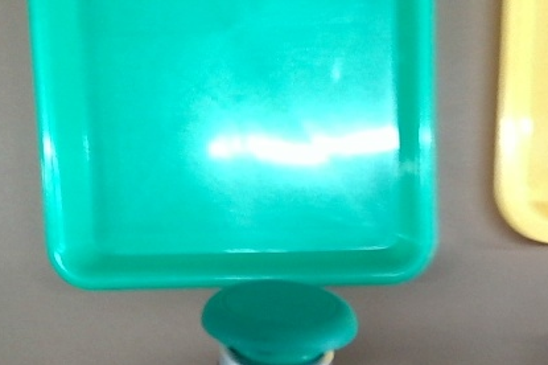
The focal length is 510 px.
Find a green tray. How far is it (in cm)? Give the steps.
Pixel: (234, 85)
Endpoints: (37, 112), (430, 110)
Span in pixels = √((430 − 37)² + (112 − 110)²) = 393 px
Real span ≈ 24.9 cm
Distance = focal length × real span ÷ span in pixels = 510 × 24.9 ÷ 393 = 32.3 cm
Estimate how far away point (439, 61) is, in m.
0.330
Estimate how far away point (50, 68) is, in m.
0.325
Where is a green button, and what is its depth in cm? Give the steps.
Pixel: (281, 325)
Endpoints: (204, 326), (357, 326)
Span in pixels = 357 − 204 = 153 px
Real span ≈ 3.9 cm
Distance = focal length × real span ÷ span in pixels = 510 × 3.9 ÷ 153 = 13.0 cm
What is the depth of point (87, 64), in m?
0.342
